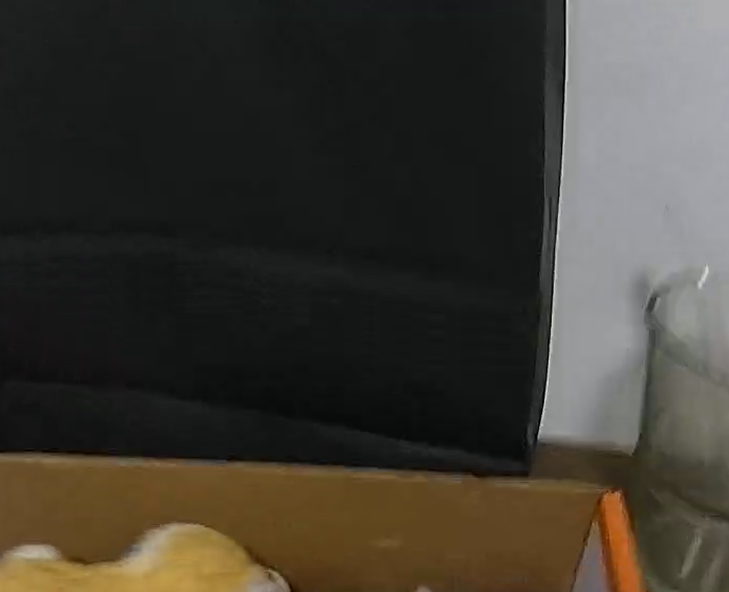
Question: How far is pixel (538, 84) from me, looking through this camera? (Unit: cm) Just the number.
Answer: 18.9

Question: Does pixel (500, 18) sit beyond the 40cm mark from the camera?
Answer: no

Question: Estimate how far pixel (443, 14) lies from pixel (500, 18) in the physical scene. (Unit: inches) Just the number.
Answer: 0.6

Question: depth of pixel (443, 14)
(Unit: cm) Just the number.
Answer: 19.1

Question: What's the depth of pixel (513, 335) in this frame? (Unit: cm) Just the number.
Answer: 22.3

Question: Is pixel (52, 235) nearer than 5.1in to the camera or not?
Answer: no

